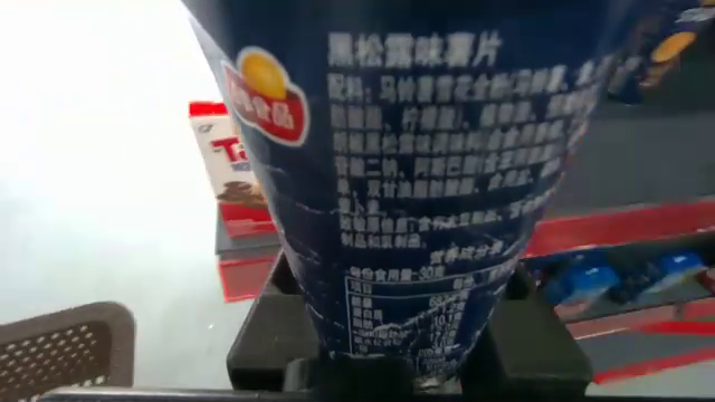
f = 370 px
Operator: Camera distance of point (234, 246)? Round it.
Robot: Approx. 32 centimeters.
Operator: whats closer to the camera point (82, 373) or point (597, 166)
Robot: Point (82, 373).
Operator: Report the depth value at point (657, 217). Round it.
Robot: Approx. 45 centimeters.
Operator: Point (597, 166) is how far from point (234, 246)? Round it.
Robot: Approx. 47 centimeters.
